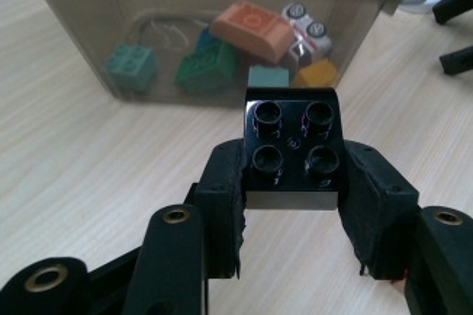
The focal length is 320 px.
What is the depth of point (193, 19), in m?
0.186
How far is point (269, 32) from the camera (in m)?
0.194
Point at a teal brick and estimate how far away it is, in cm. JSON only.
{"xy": [131, 63], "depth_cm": 22.2}
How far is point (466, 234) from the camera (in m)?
0.064
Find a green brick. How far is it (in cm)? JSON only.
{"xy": [206, 68], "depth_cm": 22.5}
